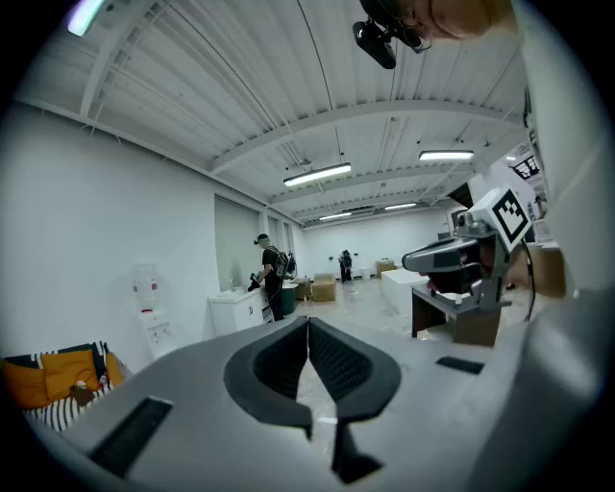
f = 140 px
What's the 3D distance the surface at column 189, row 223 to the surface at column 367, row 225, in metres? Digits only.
5.446
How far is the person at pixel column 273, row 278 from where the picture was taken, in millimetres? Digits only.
2304
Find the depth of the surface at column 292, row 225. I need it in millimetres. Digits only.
5301
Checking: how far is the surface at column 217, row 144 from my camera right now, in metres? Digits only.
1.680
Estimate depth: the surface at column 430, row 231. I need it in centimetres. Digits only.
478.5
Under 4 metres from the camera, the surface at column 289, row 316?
yes
